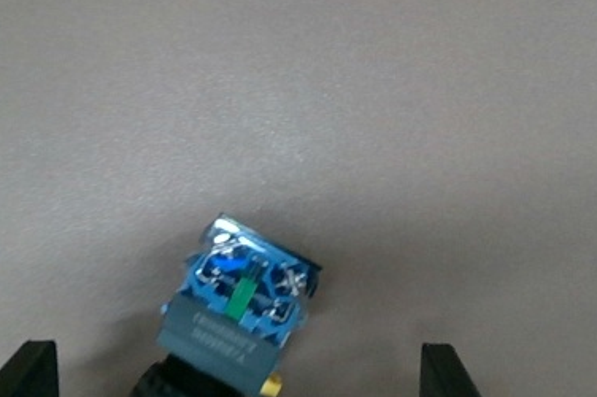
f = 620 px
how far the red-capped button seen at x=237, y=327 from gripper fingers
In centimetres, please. 0.8 cm from the fingertips.
